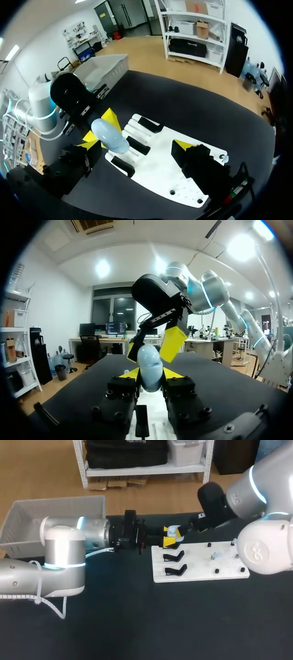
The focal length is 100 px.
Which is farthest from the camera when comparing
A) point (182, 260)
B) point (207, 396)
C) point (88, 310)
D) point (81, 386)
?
point (88, 310)

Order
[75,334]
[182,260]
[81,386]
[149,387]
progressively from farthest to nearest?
[75,334], [182,260], [81,386], [149,387]

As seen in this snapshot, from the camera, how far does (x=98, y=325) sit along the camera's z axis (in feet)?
8.842

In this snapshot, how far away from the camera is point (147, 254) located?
1.471 meters

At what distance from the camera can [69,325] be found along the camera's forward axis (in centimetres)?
180.5

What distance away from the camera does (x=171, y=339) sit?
0.109m

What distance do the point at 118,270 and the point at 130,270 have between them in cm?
30.8

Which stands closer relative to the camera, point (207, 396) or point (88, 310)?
point (207, 396)

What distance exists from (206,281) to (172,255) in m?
1.884

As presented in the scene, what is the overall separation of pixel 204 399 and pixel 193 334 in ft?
5.816

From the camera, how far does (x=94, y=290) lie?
2.682 m

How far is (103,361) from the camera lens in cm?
51.0

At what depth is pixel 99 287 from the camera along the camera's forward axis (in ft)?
8.509

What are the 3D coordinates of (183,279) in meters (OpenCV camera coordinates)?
(0.085, -0.139, 0.217)

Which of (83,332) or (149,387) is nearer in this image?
(149,387)

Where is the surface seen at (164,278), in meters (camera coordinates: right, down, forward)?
(0.036, -0.138, 0.220)

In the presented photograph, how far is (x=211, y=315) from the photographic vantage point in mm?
2707

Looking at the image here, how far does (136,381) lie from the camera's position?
95 mm

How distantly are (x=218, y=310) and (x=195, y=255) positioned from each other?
2.179 m

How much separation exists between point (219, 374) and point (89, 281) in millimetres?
3277

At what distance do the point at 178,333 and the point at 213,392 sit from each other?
24.1cm

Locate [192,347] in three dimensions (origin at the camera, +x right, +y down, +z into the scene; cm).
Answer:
(72.3, 27.3, 156.7)

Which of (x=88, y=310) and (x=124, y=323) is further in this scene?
(x=88, y=310)
